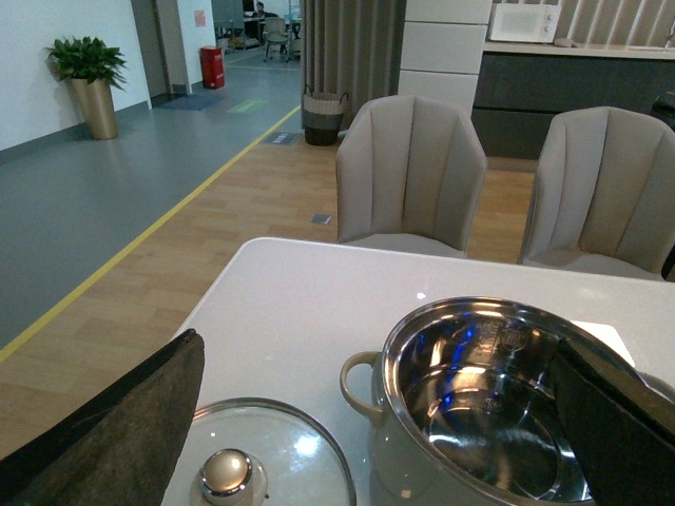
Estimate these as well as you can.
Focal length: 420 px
Question: How much is the distance from the lid near 286,444 to the pot near 475,306? A rough figure will do. Write numbers in words.
Answer: Twenty-six centimetres

Question: Determine whether the spot at pixel 449,420 is positioned at a distance of less than 19 centimetres from the camera.
Answer: No

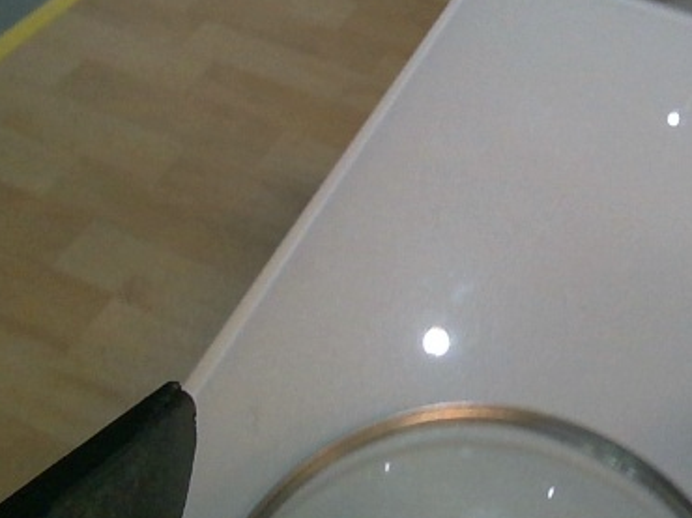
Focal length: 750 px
Question: How much is the distance from the spot at pixel 640,73 to the spot at pixel 320,229? A rough figure will do. Write numbers in words.
Answer: Twenty-nine centimetres

Question: Determine whether the spot at pixel 578,474 is positioned at a distance of less than 80 centimetres from the camera.
Answer: Yes

